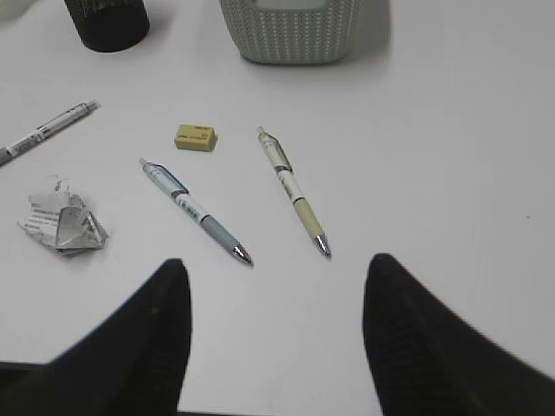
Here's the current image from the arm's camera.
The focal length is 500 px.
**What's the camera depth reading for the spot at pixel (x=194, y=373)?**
33.3 cm

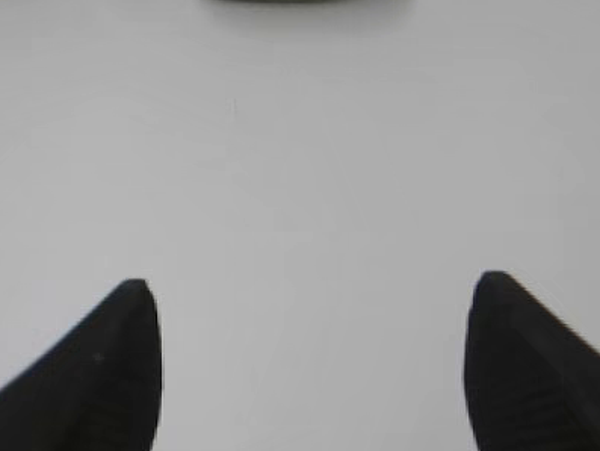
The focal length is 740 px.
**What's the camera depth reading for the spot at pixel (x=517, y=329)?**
9.8 cm

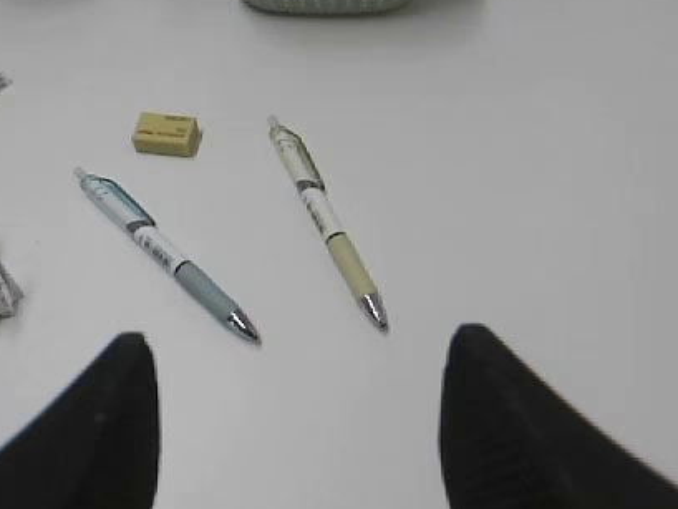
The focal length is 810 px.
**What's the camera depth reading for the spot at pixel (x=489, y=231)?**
41.1 cm

